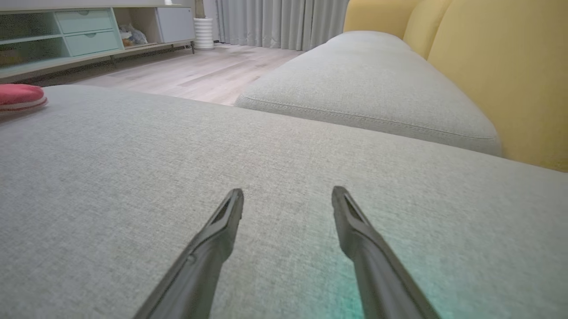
Q: i need the depth for the point at (193, 140)
No need to be exact.
A: Looking through the camera, the point at (193, 140) is about 201 millimetres away.
Q: Between the point at (141, 26) and the point at (320, 157), which is nearer the lens?
A: Depth-wise, of the point at (320, 157) and the point at (141, 26), the nearer is the point at (320, 157).
Q: What's the distance to the point at (140, 226) from the camera position? No need to be exact.
A: In camera coordinates, the point at (140, 226) has a depth of 121 millimetres.
Q: I want to know how far the point at (514, 138) is from the camera. No need to be exact.
A: The range from the camera to the point at (514, 138) is 391 millimetres.
Q: Please report the distance between the lens and the point at (156, 77). No need to be exact.
A: The estimated depth of the point at (156, 77) from the camera is 1763 millimetres.
